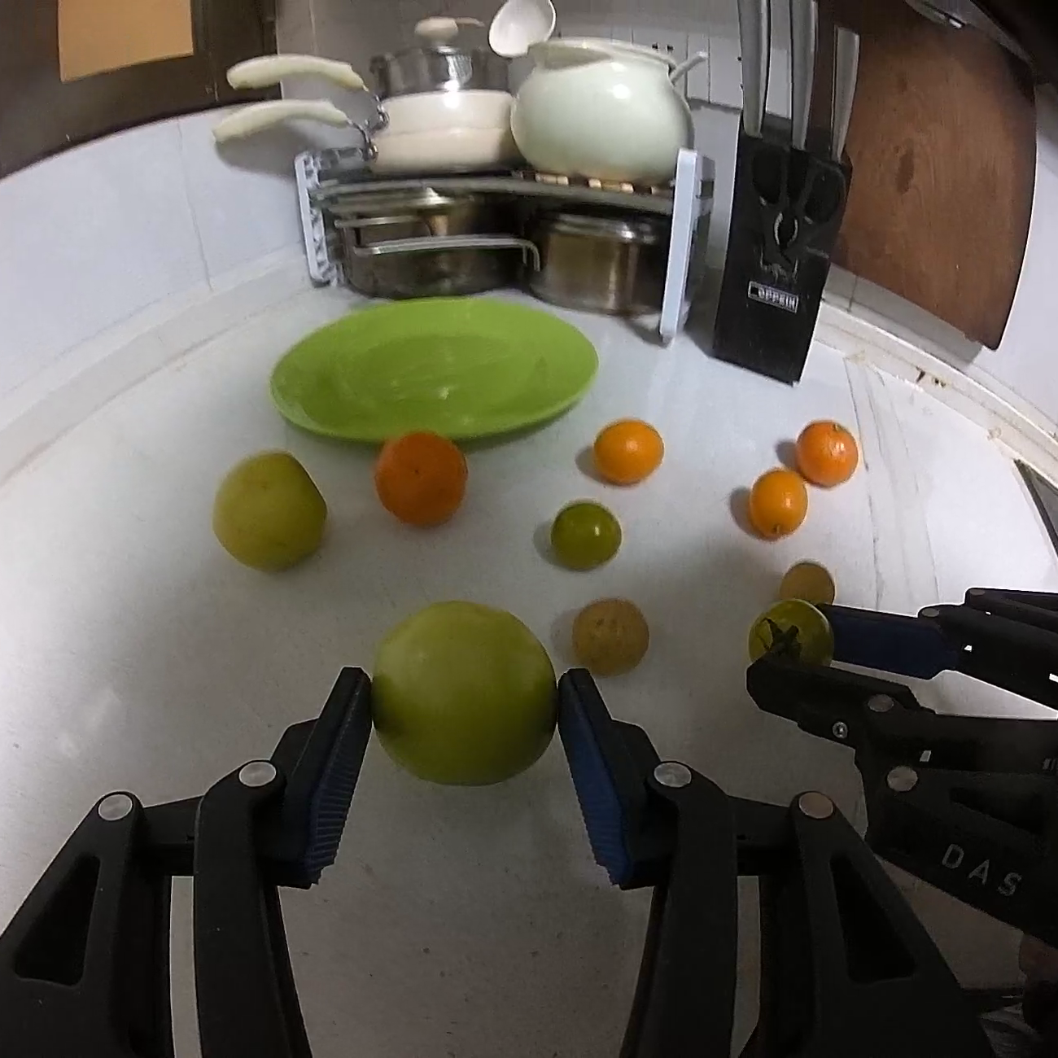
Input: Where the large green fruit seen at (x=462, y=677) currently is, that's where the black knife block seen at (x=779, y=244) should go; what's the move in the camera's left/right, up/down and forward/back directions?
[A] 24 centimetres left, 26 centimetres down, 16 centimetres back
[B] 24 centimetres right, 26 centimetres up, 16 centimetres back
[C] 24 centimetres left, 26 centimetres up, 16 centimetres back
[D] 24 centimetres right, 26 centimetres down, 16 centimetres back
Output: A
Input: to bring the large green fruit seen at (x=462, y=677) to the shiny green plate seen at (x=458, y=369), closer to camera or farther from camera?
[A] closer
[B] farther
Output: B
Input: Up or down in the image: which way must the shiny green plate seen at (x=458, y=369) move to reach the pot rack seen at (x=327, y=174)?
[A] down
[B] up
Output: B
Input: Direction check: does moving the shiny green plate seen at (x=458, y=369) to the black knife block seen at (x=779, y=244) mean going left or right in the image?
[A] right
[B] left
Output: A
